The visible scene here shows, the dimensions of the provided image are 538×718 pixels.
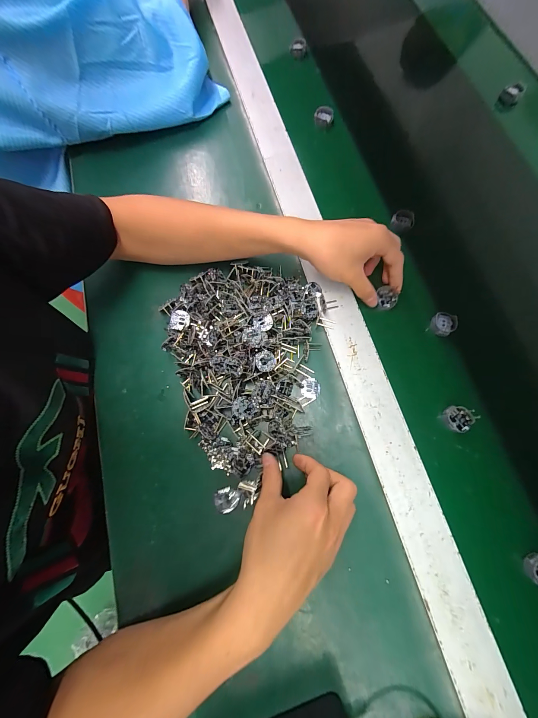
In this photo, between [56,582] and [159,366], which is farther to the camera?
[159,366]

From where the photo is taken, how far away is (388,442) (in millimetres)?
306

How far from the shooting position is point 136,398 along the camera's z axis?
13.29 inches

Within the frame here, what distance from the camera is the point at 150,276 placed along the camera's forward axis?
0.384 metres

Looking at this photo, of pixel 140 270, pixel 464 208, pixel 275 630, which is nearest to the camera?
pixel 275 630

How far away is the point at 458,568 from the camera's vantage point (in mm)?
269

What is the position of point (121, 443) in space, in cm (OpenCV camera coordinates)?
(-17.3, 9.9, 32.5)

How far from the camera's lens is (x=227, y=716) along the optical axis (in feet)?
0.844

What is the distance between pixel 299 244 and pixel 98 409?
305 millimetres

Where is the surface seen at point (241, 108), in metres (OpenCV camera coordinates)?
(-0.044, -0.399, 0.443)

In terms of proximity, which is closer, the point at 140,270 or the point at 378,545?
the point at 378,545

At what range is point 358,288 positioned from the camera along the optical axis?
333 mm

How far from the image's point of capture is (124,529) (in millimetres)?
297

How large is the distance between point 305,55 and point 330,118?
15.4 cm

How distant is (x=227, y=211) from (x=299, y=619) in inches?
16.87

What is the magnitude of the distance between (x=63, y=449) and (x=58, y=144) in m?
0.454

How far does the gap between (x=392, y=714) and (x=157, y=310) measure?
0.468 meters

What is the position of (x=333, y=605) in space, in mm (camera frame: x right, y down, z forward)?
(62, 238, 269)

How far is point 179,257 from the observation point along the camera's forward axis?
34.7 centimetres

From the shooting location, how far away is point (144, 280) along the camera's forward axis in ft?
1.259

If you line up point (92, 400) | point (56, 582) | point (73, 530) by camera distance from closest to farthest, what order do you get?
point (56, 582) → point (73, 530) → point (92, 400)

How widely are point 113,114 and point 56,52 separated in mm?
74

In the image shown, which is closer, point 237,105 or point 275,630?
point 275,630
